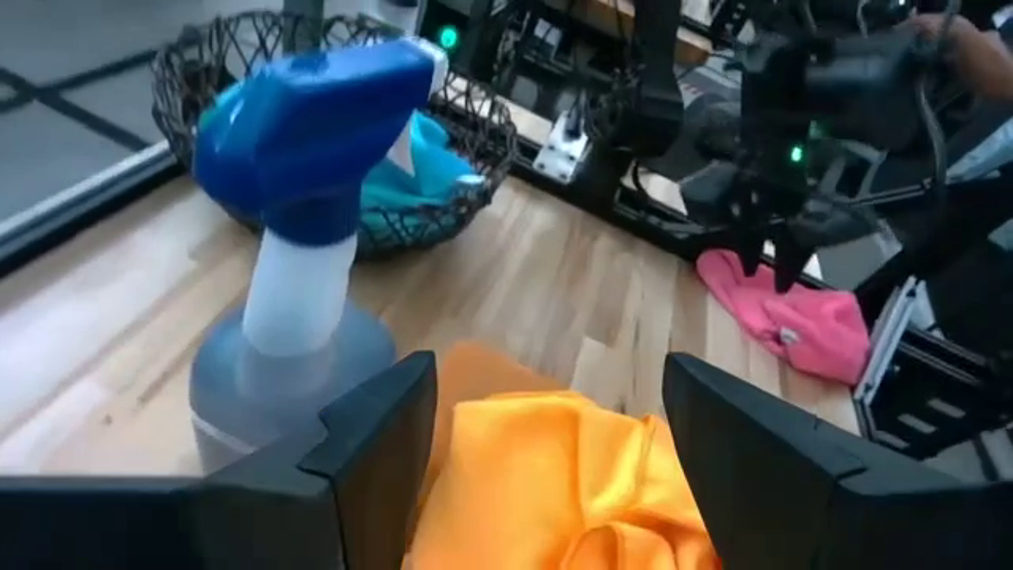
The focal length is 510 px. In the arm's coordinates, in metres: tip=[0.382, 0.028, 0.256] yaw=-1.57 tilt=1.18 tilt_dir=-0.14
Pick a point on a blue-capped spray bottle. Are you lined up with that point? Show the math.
Blue-capped spray bottle: at (309, 238)
Going straight down, the gripper lands: below the picture
Gap right in the picture: about -0.070 m
Gap up in the picture: about 0.077 m
Picture right, in the arm's axes = (cos(yaw), sin(yaw)) = (cos(-1.57), sin(-1.57)) = (0.001, -1.000)
Picture up, in the arm's axes = (-sin(yaw), cos(yaw)) = (1.000, 0.001)
Move = gap right * picture right + gap up * picture up = -0.070 * (0.001, -1.000) + 0.077 * (1.000, 0.001) = (0.077, 0.070) m
New position = tip + move = (0.382, 0.028) + (0.077, 0.070) = (0.459, 0.098) m
Distance to move = sqrt(0.077^2 + 0.070^2) = 0.104 m
Lined up (within 0.02 m)? 0.104 >= 0.02, so no
